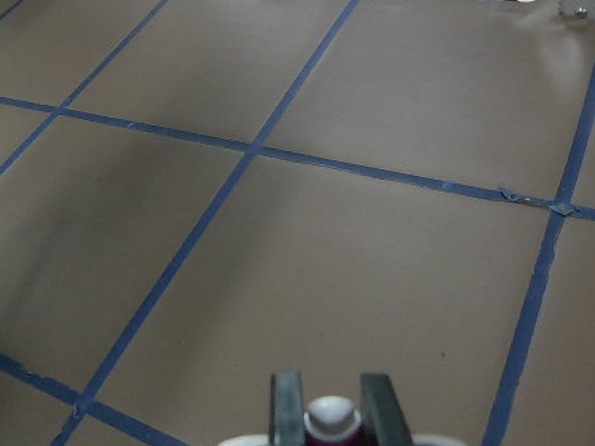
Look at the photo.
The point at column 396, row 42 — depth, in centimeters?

Its depth is about 56.5 cm.

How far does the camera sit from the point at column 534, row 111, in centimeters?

Estimated at 47.1 cm.

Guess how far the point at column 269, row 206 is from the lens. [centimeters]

47.0 cm or so.

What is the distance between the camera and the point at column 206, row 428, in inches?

14.5 in from the camera.

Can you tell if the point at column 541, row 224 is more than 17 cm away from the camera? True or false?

True.

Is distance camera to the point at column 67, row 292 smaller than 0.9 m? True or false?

True.

